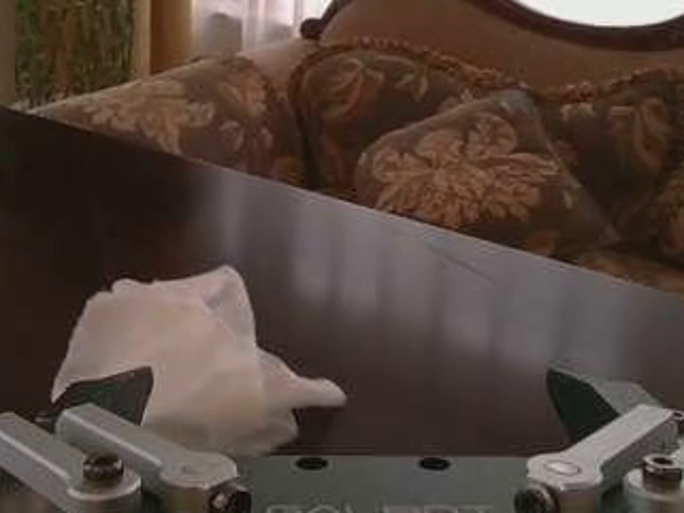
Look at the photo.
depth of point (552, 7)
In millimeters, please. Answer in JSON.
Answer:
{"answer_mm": 2110}
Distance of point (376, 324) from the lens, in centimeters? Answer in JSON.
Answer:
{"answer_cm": 35.3}
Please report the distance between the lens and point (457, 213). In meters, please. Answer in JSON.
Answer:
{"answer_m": 1.255}
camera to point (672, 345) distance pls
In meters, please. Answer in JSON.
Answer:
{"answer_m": 0.354}
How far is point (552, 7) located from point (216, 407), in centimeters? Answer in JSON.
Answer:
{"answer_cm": 205.8}
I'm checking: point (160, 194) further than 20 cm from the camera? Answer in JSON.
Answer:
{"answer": true}
